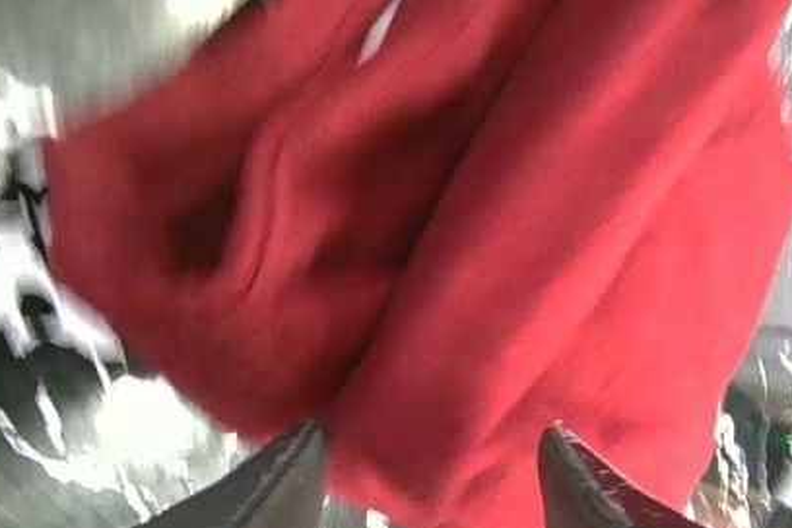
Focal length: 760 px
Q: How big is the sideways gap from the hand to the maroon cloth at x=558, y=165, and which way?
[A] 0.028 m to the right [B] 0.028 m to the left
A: [A] 0.028 m to the right
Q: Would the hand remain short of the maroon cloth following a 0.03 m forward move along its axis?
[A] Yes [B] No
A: [A] Yes
